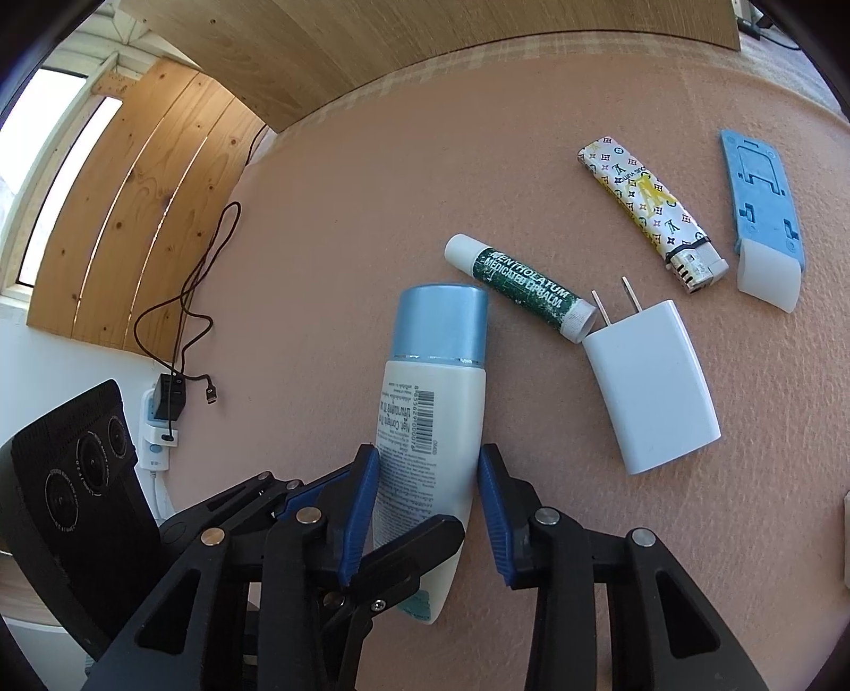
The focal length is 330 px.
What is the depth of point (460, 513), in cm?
11.0
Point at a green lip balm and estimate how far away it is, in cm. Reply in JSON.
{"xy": [524, 287], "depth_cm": 11.6}
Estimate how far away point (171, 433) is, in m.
0.311
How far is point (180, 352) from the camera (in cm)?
36.0
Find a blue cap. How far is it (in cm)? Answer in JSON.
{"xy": [440, 325], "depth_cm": 11.3}
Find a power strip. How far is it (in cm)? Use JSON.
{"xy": [159, 415], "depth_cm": 32.7}
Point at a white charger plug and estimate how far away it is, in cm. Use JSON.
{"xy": [651, 383], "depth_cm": 8.1}
